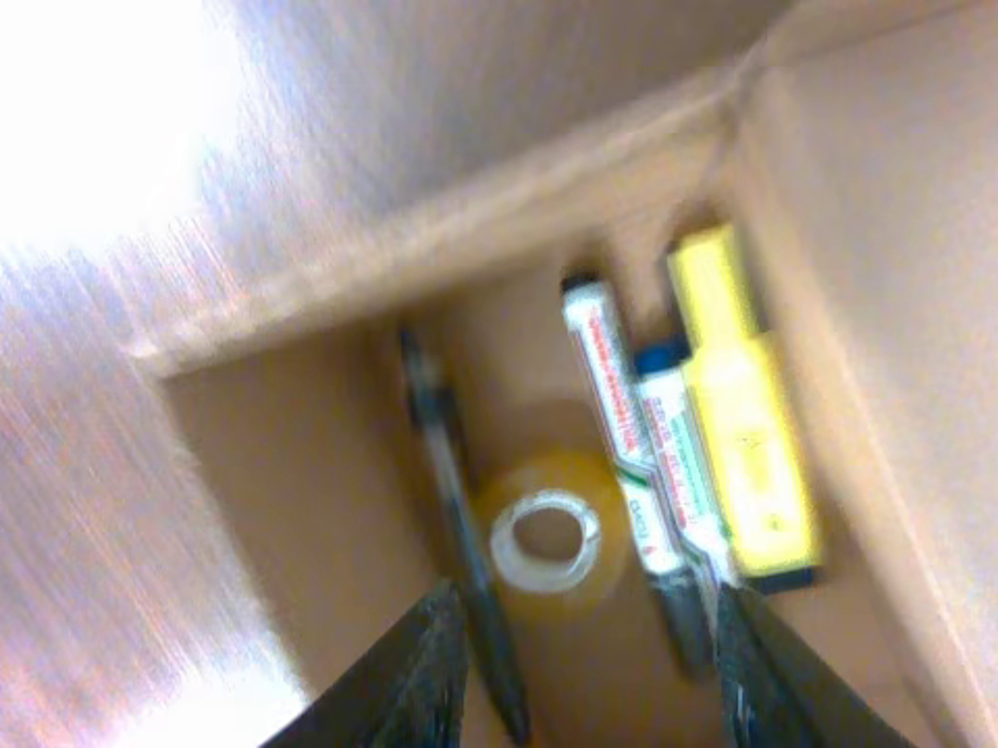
**Question:** Could you tell me the width of the yellow tape roll? A rough figure will do. Reply in plain English.
**Answer:** About 5 centimetres across.

